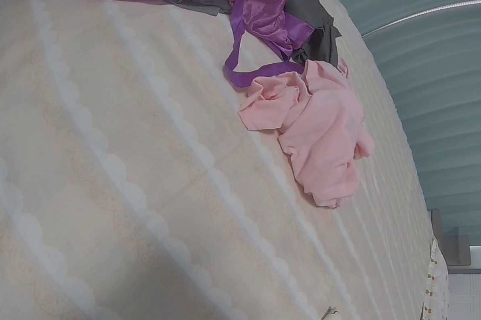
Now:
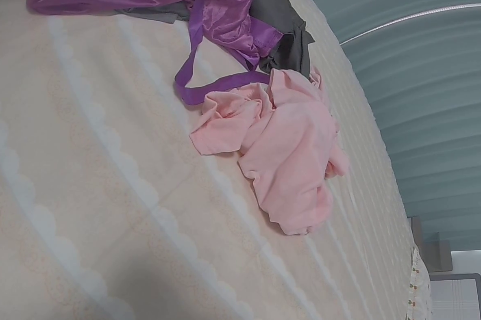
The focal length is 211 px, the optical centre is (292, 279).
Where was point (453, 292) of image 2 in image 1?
[470, 287]
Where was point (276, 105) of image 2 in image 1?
[311, 91]
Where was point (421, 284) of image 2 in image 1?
[439, 275]
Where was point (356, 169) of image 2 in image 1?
[378, 156]
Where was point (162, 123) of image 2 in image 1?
[215, 100]
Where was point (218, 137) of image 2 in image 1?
[263, 116]
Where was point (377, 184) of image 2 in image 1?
[399, 173]
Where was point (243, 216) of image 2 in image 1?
[282, 185]
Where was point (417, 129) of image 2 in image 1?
[439, 122]
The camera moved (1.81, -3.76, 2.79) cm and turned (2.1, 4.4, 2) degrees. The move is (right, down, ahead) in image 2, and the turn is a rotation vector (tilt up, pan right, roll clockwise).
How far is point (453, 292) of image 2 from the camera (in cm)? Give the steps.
Same point in image 1: (470, 287)
Lens distortion: too large to triangulate
Depth ≈ 123.5 cm
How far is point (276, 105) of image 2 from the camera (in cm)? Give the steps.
Same point in image 1: (311, 91)
Lens distortion: too large to triangulate
Depth ≈ 20.2 cm
